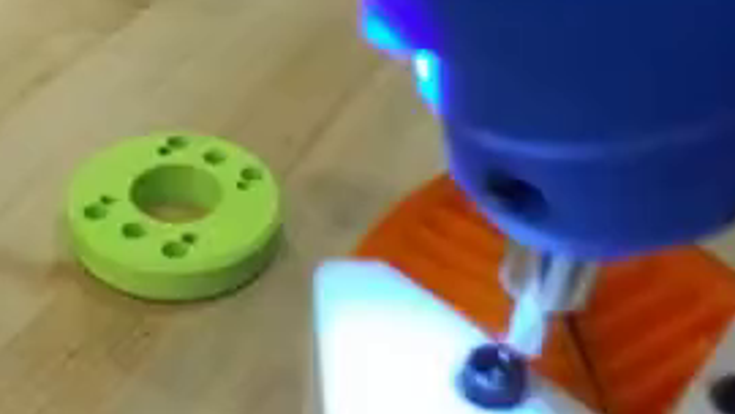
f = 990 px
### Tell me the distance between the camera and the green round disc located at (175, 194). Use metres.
About 0.426 m

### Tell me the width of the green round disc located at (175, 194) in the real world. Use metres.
About 0.085 m

